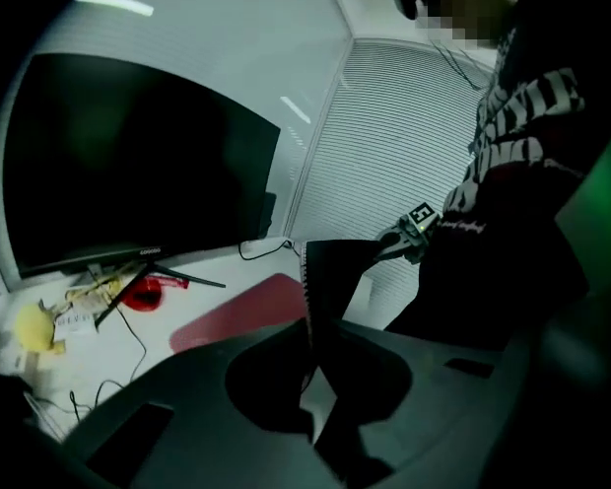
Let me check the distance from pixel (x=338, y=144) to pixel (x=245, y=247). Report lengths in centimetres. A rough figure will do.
76 cm
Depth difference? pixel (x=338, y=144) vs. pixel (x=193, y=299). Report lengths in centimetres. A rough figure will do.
46 cm
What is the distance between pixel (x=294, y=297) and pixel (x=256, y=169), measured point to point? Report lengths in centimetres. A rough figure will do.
40 cm
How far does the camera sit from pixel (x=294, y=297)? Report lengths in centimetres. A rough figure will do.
44 cm
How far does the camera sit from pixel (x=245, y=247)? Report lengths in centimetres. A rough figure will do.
65 cm
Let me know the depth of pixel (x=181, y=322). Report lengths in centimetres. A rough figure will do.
23 cm
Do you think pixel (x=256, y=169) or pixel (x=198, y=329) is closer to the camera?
pixel (x=198, y=329)
